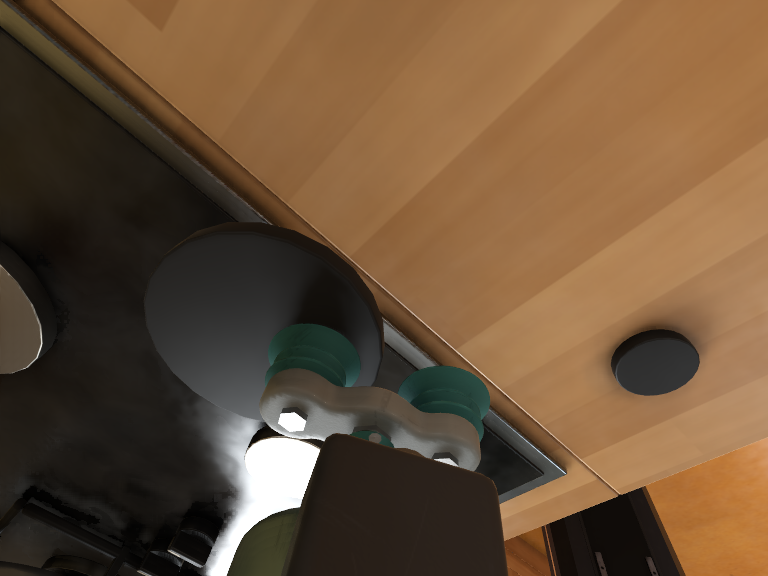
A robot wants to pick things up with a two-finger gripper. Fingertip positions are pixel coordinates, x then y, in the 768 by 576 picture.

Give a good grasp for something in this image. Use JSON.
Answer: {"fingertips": [[594, 383], [715, 333]]}

